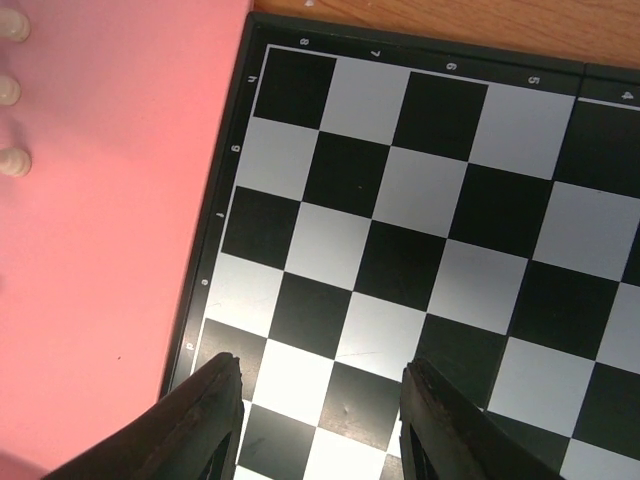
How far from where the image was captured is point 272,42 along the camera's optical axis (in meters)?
0.173

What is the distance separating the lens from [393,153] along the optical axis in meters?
0.163

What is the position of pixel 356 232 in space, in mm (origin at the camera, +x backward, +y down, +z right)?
(-167, -3, 15)

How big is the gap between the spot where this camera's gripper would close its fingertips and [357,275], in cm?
7.6

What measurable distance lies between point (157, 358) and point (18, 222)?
0.115 metres

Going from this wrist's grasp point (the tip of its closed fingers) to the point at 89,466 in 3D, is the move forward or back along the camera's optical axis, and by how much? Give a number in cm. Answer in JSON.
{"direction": "back", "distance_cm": 4.7}

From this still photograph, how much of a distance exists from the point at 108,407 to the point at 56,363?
0.040 m

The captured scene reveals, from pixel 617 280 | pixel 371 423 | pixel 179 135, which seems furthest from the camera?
pixel 179 135

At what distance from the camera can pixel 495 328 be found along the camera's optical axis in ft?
0.510

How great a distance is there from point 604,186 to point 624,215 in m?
0.013

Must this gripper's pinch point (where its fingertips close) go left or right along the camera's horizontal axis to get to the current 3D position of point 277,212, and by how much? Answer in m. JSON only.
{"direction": "left", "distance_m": 0.020}

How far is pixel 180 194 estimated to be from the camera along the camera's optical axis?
0.198 meters

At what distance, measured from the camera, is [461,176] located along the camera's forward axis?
0.157m

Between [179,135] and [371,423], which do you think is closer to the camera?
[371,423]

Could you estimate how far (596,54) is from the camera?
0.524ft

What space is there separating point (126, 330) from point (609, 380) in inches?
8.73

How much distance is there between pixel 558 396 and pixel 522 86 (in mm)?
122

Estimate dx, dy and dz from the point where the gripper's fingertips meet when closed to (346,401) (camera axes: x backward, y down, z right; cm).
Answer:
(-7.4, 3.7, 1.0)

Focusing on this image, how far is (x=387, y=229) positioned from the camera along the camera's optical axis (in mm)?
164

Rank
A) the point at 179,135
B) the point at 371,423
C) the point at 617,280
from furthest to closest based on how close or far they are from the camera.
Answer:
the point at 179,135, the point at 371,423, the point at 617,280

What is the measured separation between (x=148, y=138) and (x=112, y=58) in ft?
0.160

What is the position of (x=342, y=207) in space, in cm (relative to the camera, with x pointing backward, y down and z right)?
(-16.8, -1.4, 0.9)

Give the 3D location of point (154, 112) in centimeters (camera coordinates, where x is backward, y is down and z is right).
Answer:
(-20.1, -6.5, -8.6)

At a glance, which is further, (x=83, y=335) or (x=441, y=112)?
(x=83, y=335)

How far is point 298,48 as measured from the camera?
0.171 metres

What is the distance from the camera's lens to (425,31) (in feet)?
0.571

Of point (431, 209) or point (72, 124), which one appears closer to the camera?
point (431, 209)
